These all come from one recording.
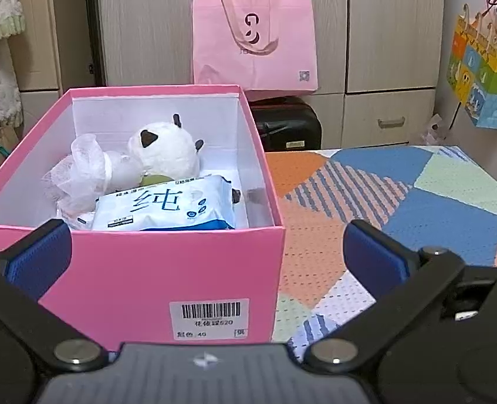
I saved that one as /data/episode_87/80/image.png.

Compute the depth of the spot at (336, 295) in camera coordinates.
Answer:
About 14.0 inches
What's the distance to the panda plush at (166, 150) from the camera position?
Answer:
About 17.8 inches
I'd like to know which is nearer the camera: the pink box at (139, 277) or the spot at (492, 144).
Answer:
The pink box at (139, 277)
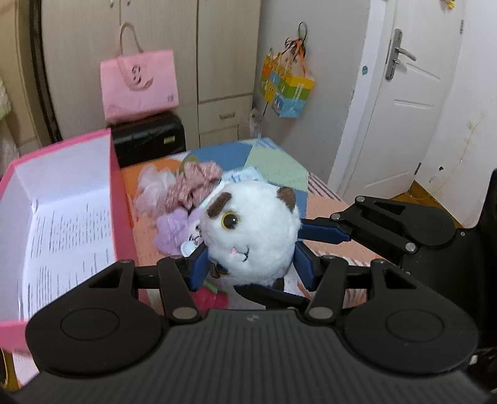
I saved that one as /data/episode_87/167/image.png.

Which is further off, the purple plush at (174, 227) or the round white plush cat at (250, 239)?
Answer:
The purple plush
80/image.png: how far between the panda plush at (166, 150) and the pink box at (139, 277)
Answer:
About 8.7 inches
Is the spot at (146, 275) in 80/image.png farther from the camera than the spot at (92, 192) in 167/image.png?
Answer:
No
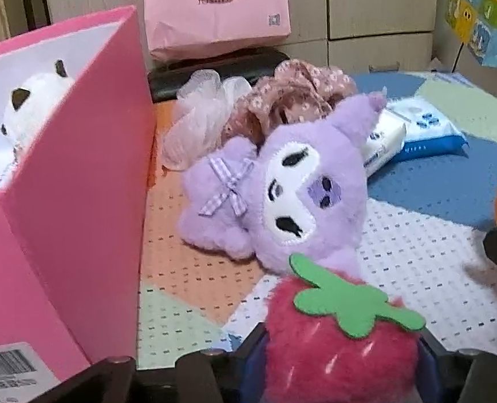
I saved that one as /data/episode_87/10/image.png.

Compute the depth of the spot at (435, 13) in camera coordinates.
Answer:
About 43.0 inches
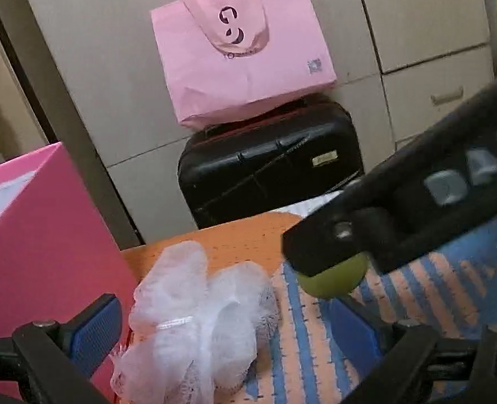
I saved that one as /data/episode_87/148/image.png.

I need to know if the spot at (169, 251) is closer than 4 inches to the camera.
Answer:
No
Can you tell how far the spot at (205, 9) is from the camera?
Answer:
About 29.6 inches
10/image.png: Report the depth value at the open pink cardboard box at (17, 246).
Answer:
About 4.0 inches
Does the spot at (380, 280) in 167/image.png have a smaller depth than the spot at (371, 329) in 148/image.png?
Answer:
Yes
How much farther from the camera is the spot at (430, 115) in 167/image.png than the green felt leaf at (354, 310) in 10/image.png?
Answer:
34.1 inches
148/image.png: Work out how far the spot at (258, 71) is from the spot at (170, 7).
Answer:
About 8.9 inches
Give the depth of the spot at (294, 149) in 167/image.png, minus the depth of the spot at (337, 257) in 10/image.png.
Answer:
36.1 inches
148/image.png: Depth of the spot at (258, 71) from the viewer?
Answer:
About 29.6 inches
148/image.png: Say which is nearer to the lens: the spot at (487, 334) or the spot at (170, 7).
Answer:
The spot at (487, 334)
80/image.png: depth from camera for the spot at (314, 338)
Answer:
About 12.3 inches
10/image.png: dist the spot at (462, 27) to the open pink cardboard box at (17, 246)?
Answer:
About 39.5 inches
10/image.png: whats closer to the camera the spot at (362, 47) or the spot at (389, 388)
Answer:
The spot at (389, 388)
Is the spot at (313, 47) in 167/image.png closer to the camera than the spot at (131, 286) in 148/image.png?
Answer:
No
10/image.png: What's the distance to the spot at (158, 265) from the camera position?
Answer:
About 9.0 inches
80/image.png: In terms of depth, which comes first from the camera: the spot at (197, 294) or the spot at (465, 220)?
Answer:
The spot at (197, 294)
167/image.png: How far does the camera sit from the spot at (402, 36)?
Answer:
About 23.6 inches
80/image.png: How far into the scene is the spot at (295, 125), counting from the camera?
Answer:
About 41.4 inches
